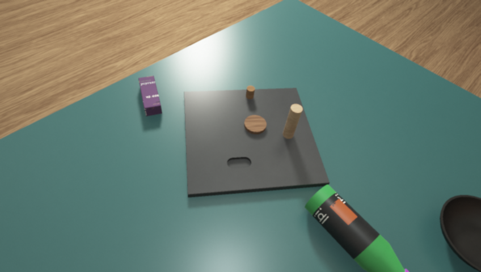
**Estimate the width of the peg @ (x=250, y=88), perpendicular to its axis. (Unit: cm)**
roughly 1.4 centimetres

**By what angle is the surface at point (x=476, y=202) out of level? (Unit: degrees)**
roughly 63 deg

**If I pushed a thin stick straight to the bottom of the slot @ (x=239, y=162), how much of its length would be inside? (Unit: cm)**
roughly 0.5 centimetres

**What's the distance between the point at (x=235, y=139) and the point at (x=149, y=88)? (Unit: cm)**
roughly 17.6 centimetres

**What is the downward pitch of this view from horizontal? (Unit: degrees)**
roughly 52 deg

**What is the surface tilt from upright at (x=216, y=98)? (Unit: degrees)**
roughly 90 deg

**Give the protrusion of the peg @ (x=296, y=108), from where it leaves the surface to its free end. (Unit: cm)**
roughly 6.3 centimetres

